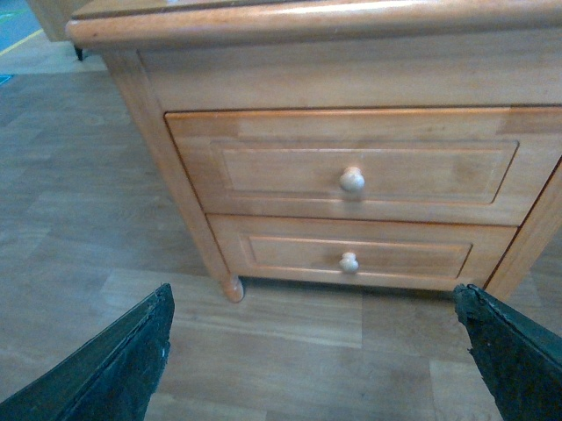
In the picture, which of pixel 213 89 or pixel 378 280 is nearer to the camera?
pixel 213 89

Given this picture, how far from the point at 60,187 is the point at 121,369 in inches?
44.05

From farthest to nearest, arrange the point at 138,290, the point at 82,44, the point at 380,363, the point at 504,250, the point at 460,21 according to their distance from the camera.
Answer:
the point at 138,290
the point at 380,363
the point at 504,250
the point at 82,44
the point at 460,21

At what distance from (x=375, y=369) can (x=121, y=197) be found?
2.462 ft

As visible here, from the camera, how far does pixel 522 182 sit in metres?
0.346

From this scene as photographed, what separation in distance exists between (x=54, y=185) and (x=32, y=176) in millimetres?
115

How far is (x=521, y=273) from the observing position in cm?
45.8

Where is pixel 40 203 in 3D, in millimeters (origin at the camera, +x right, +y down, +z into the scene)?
(-669, -30, 962)

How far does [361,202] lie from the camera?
0.396m

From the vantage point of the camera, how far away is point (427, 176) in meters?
0.356

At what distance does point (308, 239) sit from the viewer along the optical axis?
1.531ft

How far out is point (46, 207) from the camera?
3.115ft

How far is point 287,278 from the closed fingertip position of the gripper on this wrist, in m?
0.460

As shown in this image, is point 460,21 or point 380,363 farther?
point 380,363

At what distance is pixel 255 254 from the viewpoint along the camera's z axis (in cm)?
51.7

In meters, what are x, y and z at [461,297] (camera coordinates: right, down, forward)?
(0.052, 0.024, 0.100)

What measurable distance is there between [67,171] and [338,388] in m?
0.991

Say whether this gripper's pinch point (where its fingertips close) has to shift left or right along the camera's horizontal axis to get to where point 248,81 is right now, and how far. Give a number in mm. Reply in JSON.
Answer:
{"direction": "left", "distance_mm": 37}

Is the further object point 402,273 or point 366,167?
point 402,273

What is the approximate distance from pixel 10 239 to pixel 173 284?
1.643 ft

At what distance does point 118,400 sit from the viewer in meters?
0.072

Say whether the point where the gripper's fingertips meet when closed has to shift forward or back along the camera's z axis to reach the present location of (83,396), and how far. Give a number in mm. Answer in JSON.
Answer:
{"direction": "back", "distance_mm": 39}

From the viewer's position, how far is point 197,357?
1.968 feet

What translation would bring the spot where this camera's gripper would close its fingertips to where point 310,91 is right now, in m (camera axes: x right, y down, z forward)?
(0.017, -0.129, 0.202)

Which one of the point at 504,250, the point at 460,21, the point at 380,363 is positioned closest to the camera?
the point at 460,21

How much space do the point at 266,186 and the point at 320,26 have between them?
0.186 metres

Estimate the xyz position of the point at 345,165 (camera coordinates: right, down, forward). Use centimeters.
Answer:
(6.6, -5.1, 35.9)
